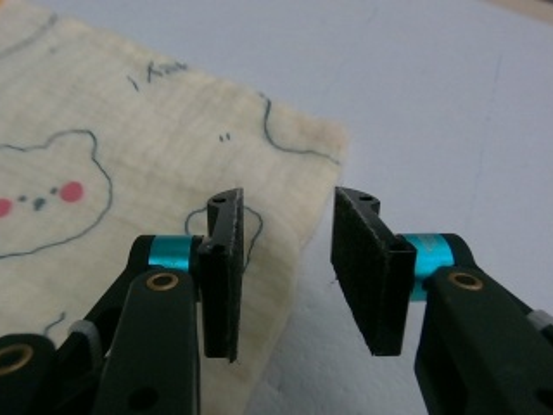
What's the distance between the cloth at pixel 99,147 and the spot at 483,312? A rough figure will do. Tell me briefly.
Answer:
About 133 millimeters.
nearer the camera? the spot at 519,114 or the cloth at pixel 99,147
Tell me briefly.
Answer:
Looks like the cloth at pixel 99,147.
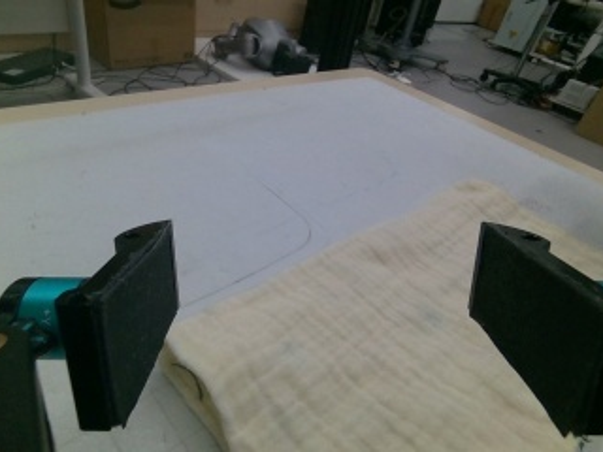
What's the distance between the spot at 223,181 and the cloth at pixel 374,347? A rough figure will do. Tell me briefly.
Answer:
About 161 millimeters.
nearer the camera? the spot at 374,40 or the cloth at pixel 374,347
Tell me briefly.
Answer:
Looks like the cloth at pixel 374,347.
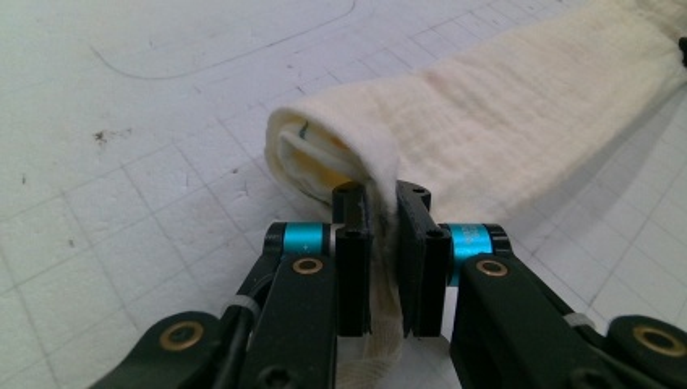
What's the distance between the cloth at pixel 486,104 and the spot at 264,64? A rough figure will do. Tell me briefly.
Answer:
About 107 millimeters.
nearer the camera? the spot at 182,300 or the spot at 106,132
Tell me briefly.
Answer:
Looks like the spot at 182,300.
